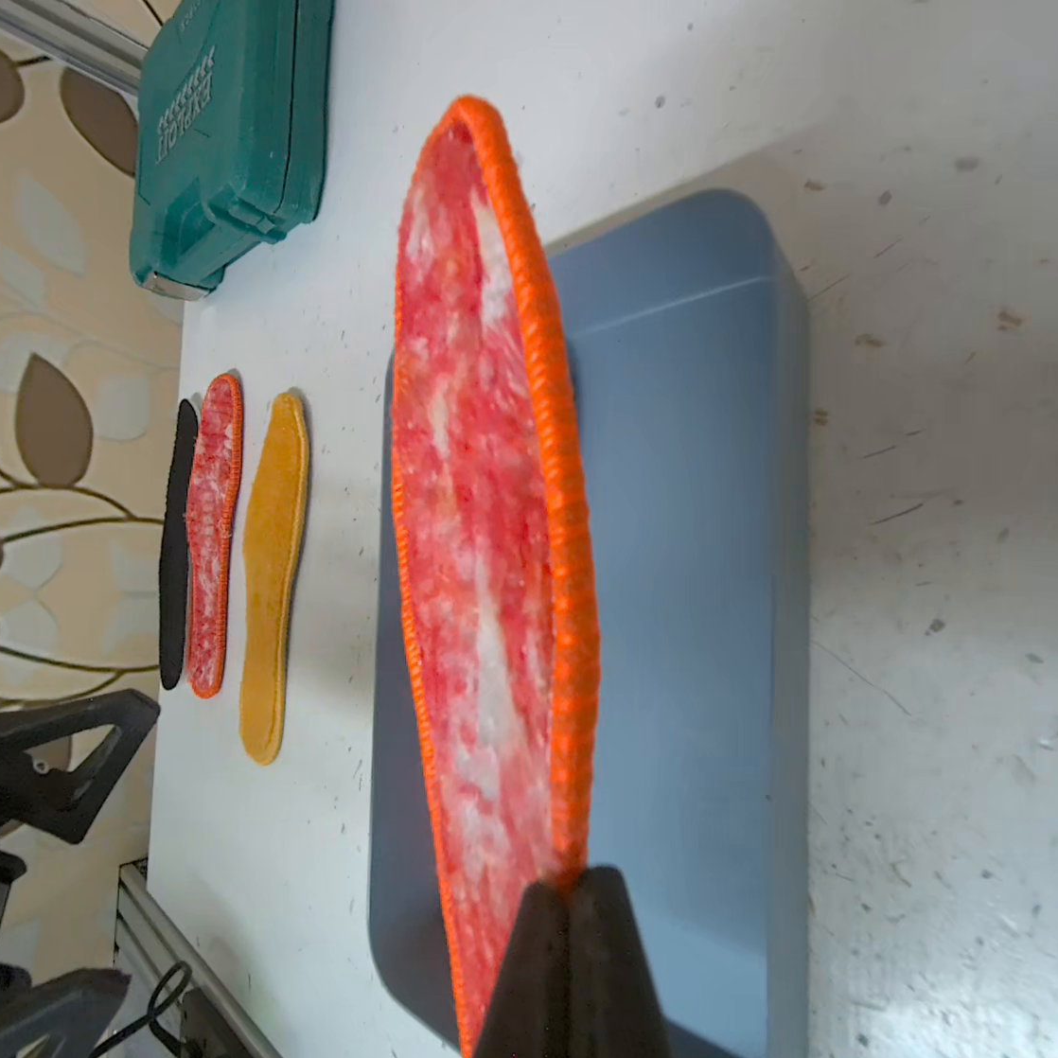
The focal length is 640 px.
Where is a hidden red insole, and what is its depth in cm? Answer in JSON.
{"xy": [222, 408], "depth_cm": 49.3}
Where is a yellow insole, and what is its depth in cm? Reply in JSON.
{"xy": [279, 486], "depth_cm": 42.3}
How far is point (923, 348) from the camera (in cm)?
17.8
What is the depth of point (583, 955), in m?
0.078
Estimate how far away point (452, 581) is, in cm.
13.3
